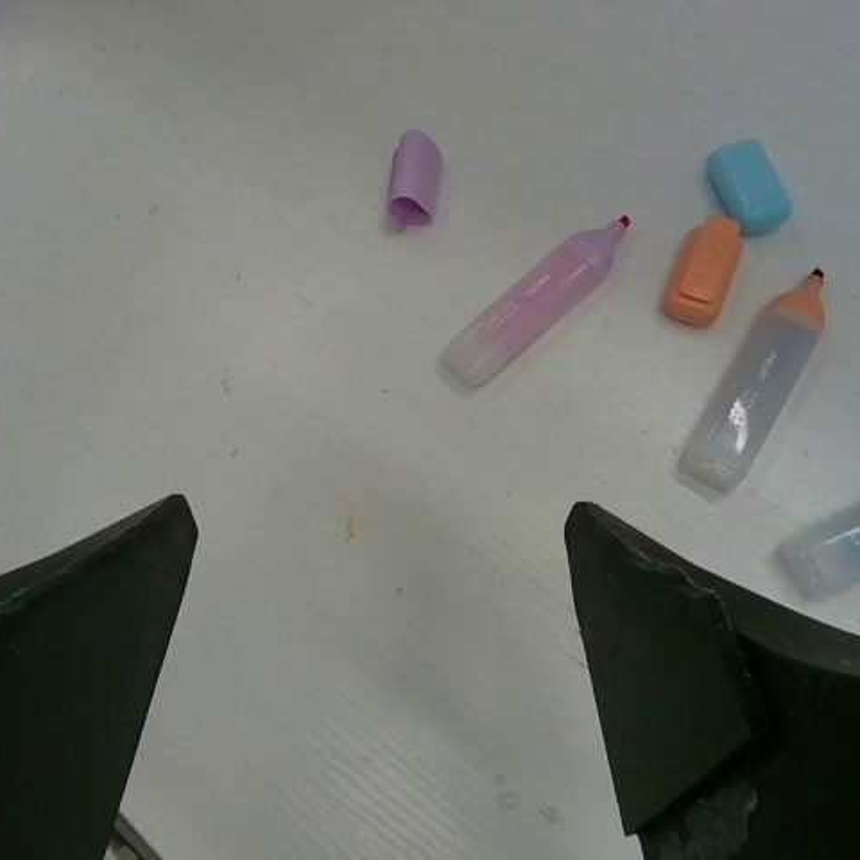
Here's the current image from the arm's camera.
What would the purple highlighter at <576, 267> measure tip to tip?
10.5 cm
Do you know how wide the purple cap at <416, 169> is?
2.2 cm
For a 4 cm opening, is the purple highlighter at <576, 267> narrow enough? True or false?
true
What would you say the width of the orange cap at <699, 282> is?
2.3 cm
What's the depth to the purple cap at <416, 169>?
32.2 cm
